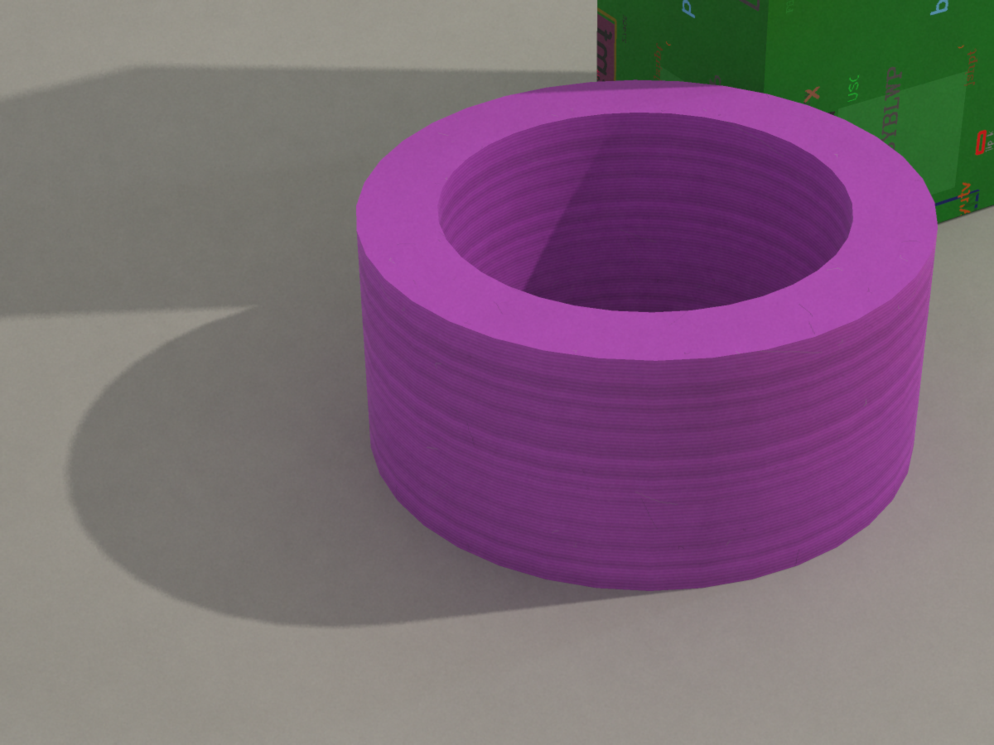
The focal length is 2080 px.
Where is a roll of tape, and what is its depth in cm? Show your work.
Position in the image: (644, 396)
Edges: (364, 335), (925, 335)
Apparent size = 925 - 364 = 561 px
Real size ~ 10.1 cm
Distance = focal length * real size / apparent size = 2080 * 10.1 / 561 = 37.4 cm
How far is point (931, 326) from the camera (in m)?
0.43
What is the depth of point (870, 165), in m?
0.39
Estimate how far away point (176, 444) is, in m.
0.40
